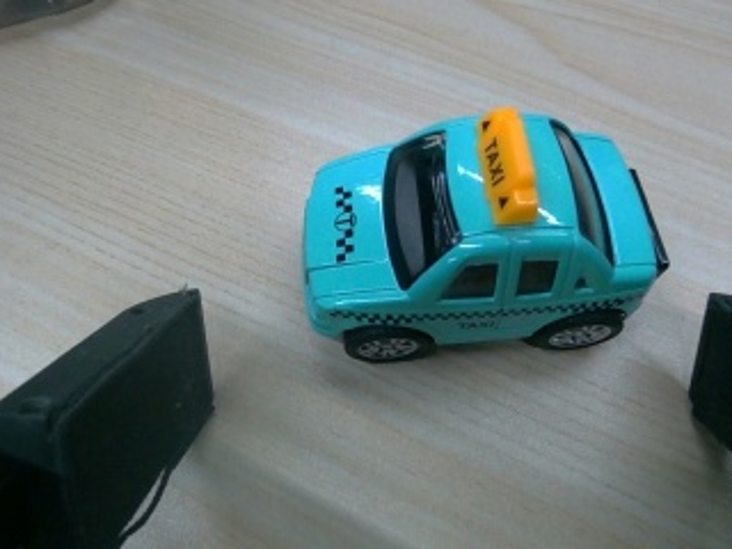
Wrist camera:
Question: Depth reading at point [12, 165]? Reply in plain English.
Answer: Along the camera's viewing axis, point [12, 165] is 13.2 cm out.

Question: I need to know which is nearer the camera, the teal toy taxi at [481, 245] or point [282, 419]. Reply in plain English.
Answer: In this photo, of the teal toy taxi at [481, 245] and point [282, 419], the one closer to the camera is the teal toy taxi at [481, 245].

Question: Looking at this photo, is point [378, 328] or point [33, 259] farther from where the picture was taken? Reply in plain English.
Answer: When point [378, 328] and point [33, 259] are compared by camera distance, the farther is point [33, 259].

Question: Which has more distance from the camera: point [524, 330] or point [69, 303]? Reply in plain English.
Answer: Comparing point [69, 303] with point [524, 330], the object at greater depth is point [69, 303].

Question: Less than 30 cm from the camera: is that where point [124, 209] is? Yes or no?
Answer: yes

